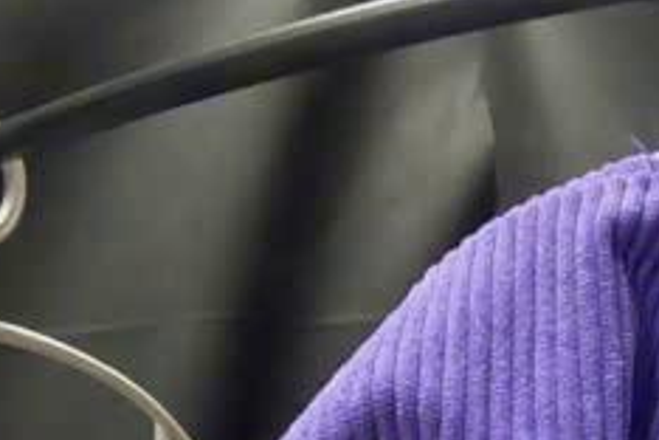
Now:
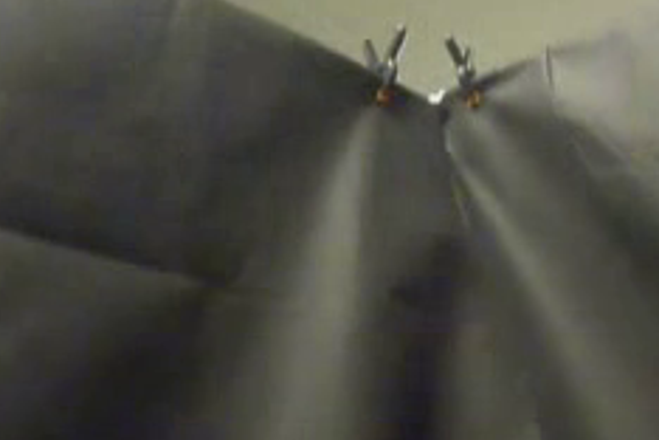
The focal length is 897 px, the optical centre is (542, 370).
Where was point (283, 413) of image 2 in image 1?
[230, 22]
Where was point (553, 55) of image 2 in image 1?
out of view
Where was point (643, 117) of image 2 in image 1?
out of view
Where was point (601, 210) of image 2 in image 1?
out of view
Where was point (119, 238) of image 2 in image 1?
out of view
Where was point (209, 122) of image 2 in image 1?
out of view
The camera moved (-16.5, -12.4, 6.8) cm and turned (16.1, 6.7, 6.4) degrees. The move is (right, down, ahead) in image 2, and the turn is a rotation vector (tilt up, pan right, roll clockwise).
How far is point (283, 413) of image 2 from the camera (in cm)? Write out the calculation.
Same point in image 1: (230, 22)
Lens distortion: too large to triangulate
Depth ≈ 56.3 cm
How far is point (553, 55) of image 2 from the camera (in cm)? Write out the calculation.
Same point in image 1: out of view, so can't triangulate
Depth ≈ 89.5 cm
